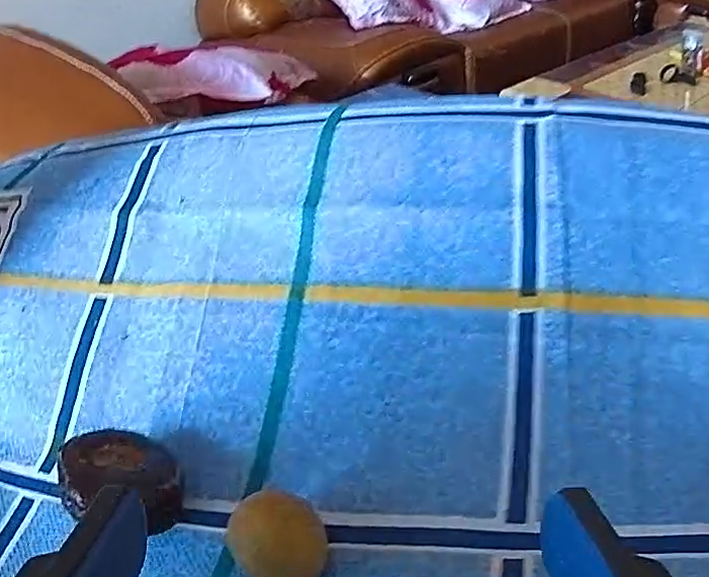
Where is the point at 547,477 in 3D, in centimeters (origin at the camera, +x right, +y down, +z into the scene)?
(5.5, 5.3, 16.5)

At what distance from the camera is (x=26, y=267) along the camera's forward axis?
238 mm

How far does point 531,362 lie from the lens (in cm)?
18.9

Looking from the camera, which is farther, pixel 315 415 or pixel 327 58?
pixel 327 58

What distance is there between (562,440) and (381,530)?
0.059m

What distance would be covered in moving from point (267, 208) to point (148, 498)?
11.5 centimetres

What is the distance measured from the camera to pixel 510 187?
21.3cm

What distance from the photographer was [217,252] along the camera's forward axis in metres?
0.225

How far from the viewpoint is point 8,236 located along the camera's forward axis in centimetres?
24.9

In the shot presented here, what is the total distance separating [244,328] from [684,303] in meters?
0.148

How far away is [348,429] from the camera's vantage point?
0.185m

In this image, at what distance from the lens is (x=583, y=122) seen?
0.218 m

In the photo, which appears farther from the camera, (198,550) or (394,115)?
(394,115)

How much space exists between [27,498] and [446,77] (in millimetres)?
1889

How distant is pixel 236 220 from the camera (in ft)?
0.752

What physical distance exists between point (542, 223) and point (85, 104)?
34.16 inches

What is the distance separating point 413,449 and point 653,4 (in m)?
3.408

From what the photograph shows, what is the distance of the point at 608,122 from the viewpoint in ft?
0.710

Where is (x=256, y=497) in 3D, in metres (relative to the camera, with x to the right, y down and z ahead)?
(-0.025, 0.053, 0.152)

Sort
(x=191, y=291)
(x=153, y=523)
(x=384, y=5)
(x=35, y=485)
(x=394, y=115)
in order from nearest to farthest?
(x=153, y=523) < (x=35, y=485) < (x=191, y=291) < (x=394, y=115) < (x=384, y=5)

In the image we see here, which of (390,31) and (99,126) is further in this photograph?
(390,31)

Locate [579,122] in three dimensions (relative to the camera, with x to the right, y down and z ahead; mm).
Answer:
(84, -63, 218)

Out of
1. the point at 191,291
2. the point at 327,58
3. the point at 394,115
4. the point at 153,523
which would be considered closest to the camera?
the point at 153,523
